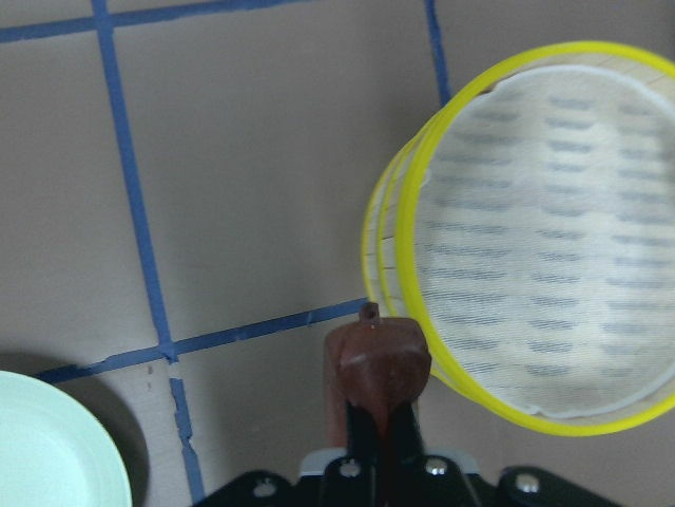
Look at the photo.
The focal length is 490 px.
Of the point at column 15, row 339 and the point at column 546, row 70, which is a longer way from the camera?
Answer:
the point at column 15, row 339
Distance of the point at column 182, row 75 from the lens, in cm?
Answer:
36.1 cm
Find the depth of the point at column 57, row 102. Use cm.
Answer:
34.8 cm
Need the closer of the point at column 559, row 210 and the point at column 219, row 312 to the camera.
Answer:
the point at column 559, row 210
How far are the point at column 219, row 312 and the point at column 559, row 210 from each other, in cm?
Answer:
24.6 cm
